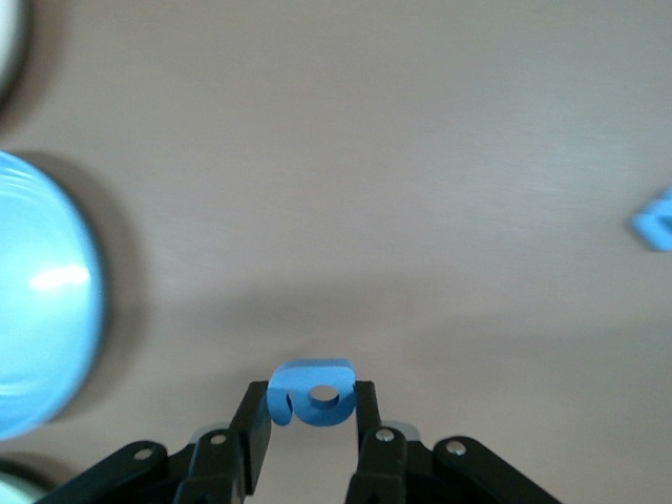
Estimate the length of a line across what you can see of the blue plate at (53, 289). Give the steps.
Actual size ≈ 15.9 cm
Edges: (52, 181), (52, 417)
Apparent size = 417 − 181 = 236 px
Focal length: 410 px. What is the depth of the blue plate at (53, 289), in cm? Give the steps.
Depth = focal length × actual size / apparent size = 410 × 15.9 / 236 = 27.6 cm
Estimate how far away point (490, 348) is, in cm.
23.5
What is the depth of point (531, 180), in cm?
23.0
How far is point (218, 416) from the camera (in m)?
0.259
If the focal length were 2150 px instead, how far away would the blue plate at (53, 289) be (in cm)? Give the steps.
Depth = focal length × actual size / apparent size = 2150 × 15.9 / 236 = 144.9 cm
